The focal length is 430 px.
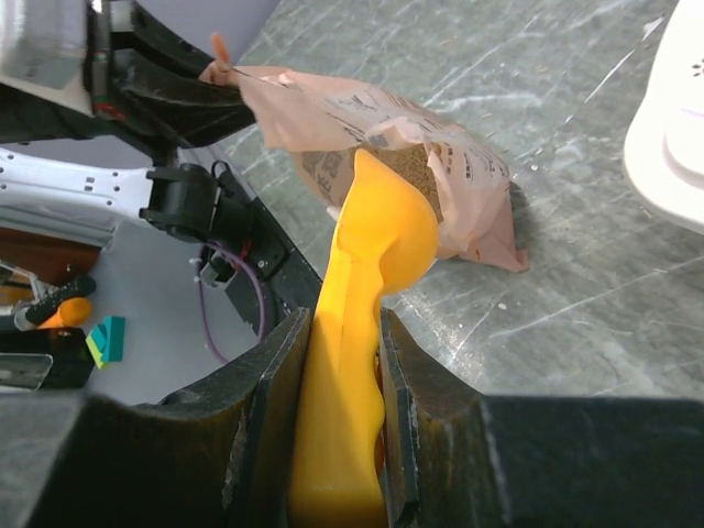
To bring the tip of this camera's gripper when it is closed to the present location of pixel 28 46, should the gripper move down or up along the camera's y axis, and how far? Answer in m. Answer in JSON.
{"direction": "up", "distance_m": 0.110}

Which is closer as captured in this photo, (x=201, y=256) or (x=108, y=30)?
(x=108, y=30)

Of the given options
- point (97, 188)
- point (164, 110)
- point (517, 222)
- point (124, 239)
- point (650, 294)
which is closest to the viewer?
point (164, 110)

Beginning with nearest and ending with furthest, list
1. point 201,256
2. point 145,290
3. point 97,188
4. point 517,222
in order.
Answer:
point 517,222 < point 97,188 < point 201,256 < point 145,290

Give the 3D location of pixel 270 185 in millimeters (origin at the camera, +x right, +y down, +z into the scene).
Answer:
(-130, -110, 623)

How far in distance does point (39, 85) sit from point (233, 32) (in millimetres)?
596

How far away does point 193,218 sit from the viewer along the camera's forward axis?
1.663ft

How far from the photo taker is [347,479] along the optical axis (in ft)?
0.311

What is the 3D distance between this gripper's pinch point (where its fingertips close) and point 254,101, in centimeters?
16.9

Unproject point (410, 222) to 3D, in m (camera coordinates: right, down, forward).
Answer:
(0.022, -0.017, 0.189)

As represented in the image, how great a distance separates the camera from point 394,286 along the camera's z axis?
0.183 metres

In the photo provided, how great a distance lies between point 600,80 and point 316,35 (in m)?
0.401

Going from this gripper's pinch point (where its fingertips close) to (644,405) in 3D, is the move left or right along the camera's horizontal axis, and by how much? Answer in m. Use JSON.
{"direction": "right", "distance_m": 0.027}

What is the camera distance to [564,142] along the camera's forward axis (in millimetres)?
420

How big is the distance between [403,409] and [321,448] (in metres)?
0.044

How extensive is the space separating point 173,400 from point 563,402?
0.060 meters

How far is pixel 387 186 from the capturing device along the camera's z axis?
19.4 cm

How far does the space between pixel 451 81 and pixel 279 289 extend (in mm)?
333

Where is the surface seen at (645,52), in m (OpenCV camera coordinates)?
(0.265, -0.195, 0.398)

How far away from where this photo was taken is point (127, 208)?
0.491 metres

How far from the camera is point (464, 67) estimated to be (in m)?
0.494

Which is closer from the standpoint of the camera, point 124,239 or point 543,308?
point 543,308

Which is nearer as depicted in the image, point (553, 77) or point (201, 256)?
point (553, 77)

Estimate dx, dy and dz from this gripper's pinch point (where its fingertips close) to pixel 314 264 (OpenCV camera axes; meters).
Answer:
(-0.054, -0.015, 0.404)

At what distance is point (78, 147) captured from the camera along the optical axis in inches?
27.85

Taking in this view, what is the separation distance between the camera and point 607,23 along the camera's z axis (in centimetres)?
42.0

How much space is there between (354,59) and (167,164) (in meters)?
0.363
